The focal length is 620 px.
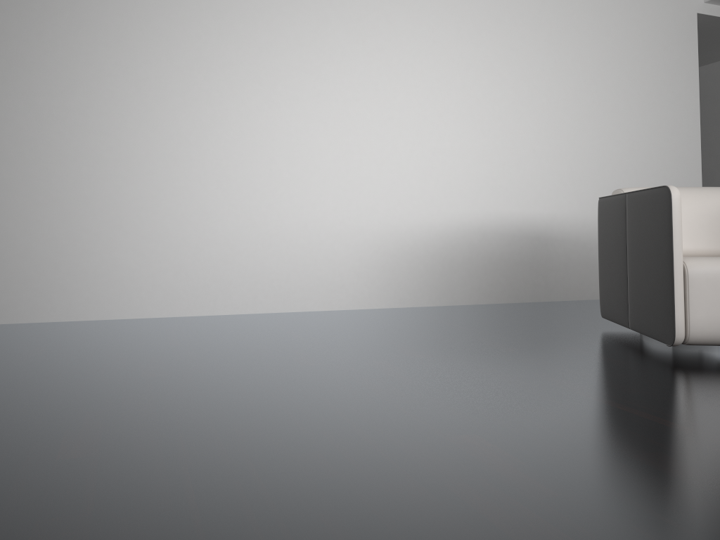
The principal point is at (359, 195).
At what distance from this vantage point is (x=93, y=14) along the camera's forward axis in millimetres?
3400

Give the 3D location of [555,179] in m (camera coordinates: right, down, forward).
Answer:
(1.39, -0.11, 4.42)

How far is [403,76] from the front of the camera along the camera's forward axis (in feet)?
13.3

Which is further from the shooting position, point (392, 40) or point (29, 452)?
point (392, 40)

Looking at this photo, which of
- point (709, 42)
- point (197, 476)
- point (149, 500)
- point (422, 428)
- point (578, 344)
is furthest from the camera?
point (709, 42)

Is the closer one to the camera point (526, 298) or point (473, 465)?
point (473, 465)

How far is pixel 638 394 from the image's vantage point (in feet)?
5.95

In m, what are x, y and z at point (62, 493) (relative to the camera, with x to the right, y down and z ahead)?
(-0.53, 0.53, 1.11)

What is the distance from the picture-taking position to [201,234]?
353cm

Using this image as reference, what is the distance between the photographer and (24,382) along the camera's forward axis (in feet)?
6.32

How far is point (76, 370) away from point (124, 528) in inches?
50.3

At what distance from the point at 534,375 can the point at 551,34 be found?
10.2ft

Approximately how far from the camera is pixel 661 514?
1037mm

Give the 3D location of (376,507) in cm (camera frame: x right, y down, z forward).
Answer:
(3, 53, 106)

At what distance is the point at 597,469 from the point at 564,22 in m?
3.90

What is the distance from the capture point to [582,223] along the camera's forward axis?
448cm

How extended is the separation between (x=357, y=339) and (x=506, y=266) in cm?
182

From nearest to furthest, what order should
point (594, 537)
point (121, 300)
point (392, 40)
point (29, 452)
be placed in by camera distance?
point (594, 537) < point (29, 452) < point (121, 300) < point (392, 40)

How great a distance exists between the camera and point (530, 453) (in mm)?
1325

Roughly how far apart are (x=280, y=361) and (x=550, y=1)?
3.44 meters

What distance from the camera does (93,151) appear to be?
11.0 feet

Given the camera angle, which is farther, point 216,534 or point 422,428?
point 422,428

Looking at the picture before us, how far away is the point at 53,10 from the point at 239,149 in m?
1.23
